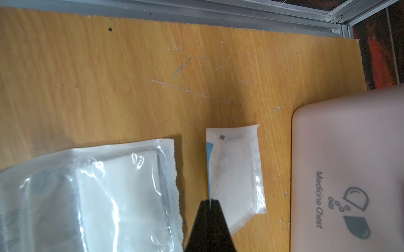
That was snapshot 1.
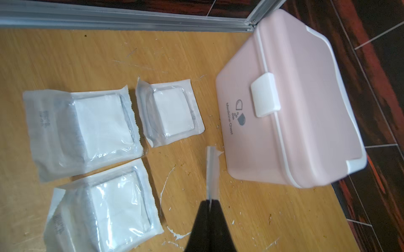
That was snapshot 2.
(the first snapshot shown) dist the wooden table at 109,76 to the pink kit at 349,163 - 8.9 inches.
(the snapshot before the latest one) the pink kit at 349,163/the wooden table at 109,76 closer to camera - The wooden table.
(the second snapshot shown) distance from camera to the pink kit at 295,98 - 6.0 inches.
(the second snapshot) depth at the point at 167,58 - 10.5 inches.
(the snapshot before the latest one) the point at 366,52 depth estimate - 12.5 inches.
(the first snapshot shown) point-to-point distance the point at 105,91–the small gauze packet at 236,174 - 5.4 inches.
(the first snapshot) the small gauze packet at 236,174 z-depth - 5.9 inches.
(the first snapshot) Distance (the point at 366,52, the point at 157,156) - 19.0 inches.
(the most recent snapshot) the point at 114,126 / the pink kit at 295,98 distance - 9.0 inches.
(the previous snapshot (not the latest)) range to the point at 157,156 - 4.6 inches.
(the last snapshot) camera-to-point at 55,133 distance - 6.5 inches.
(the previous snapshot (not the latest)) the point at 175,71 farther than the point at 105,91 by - 1.0 inches.
